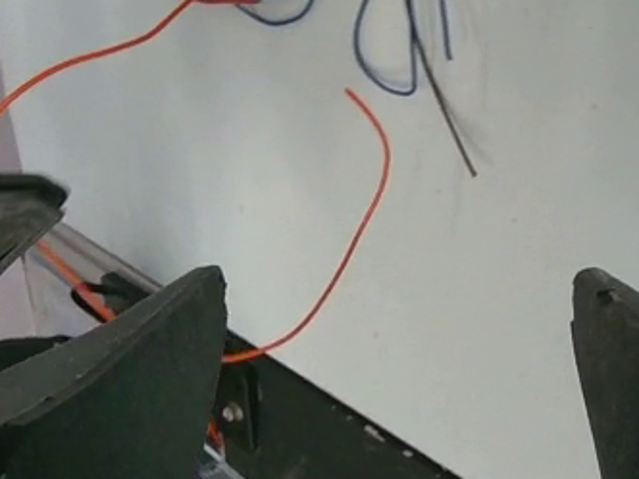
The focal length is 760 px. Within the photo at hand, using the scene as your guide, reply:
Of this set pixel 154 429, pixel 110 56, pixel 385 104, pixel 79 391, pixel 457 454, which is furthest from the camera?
pixel 110 56

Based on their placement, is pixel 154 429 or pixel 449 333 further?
pixel 449 333

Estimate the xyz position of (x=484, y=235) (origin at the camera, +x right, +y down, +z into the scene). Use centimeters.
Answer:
(6.9, -0.2, 31.1)

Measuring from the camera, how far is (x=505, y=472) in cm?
34.9

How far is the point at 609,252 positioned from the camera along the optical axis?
26.6 cm

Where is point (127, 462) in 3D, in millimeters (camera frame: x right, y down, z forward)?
(-25, 29, 104)

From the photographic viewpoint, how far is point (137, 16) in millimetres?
477

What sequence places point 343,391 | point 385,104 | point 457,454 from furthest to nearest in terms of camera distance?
point 343,391 > point 457,454 > point 385,104

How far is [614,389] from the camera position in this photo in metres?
0.12

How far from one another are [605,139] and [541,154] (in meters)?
0.03

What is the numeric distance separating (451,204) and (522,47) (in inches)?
3.11

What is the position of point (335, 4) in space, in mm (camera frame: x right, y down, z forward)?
(8, -105, 334)

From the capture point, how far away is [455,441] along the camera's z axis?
369mm

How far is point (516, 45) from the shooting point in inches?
10.52

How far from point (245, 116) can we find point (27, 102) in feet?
1.09

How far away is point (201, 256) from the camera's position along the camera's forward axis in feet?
1.68

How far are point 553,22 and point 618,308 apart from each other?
0.542ft

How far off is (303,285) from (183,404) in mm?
303

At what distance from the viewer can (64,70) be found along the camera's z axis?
588mm

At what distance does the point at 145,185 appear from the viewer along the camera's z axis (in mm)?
544

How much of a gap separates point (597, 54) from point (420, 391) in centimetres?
19.8

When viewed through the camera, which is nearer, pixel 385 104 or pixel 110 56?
pixel 385 104

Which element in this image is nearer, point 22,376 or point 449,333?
point 22,376
